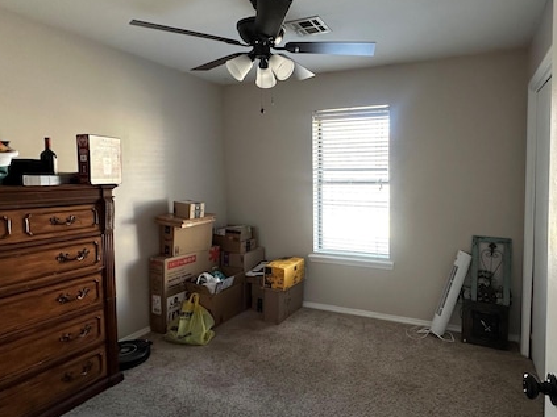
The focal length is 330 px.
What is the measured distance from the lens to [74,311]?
92.8 inches

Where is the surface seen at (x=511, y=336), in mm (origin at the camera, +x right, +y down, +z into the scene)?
(2078, 1135, 2633)

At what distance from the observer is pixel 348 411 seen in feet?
6.67

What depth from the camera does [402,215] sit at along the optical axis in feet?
10.2

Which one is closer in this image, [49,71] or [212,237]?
[49,71]

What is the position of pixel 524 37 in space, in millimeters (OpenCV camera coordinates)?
(1938, -1346, 2199)

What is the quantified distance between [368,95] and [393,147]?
594 millimetres

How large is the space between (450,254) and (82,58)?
11.6 ft

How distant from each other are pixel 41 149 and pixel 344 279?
9.18ft

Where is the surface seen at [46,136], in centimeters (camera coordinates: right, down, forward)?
(-163, -54, 268)

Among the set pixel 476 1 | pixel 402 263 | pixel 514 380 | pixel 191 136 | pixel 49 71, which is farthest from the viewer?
pixel 191 136

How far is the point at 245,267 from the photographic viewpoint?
3689mm

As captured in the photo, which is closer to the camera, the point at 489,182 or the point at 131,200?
the point at 489,182

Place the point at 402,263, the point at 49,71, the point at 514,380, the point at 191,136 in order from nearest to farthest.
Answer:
the point at 514,380 < the point at 49,71 < the point at 402,263 < the point at 191,136

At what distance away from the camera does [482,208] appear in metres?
2.71

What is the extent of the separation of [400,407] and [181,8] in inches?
115

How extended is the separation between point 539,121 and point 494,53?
0.77 m

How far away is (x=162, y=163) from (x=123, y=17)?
137cm

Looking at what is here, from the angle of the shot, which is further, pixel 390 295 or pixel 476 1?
pixel 390 295

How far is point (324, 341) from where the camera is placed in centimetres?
291

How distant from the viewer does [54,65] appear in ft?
8.76

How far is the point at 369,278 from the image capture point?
10.9 ft

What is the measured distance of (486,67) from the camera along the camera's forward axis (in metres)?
2.56
